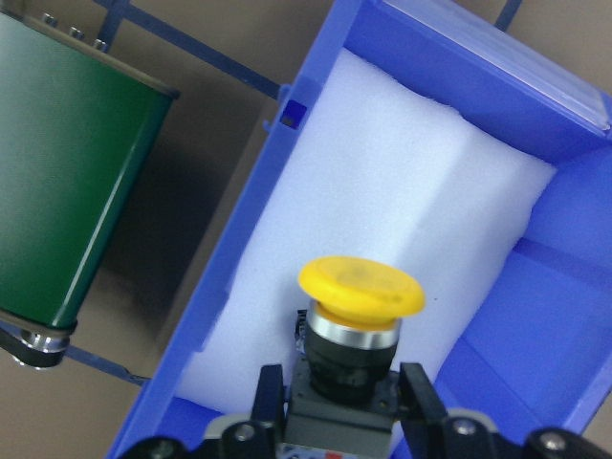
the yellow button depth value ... 5.6 inches
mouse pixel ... Mouse not visible
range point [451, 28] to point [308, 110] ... 4.8 inches
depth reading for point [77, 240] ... 9.9 inches
